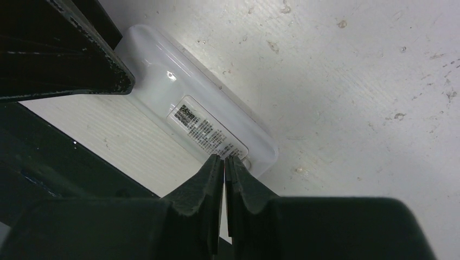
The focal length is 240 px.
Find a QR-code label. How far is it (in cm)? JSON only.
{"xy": [211, 136], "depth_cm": 15.8}
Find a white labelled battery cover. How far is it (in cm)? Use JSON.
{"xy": [174, 95], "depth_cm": 15.2}
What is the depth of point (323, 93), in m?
0.17
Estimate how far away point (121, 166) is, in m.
0.20
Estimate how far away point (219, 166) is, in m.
0.13
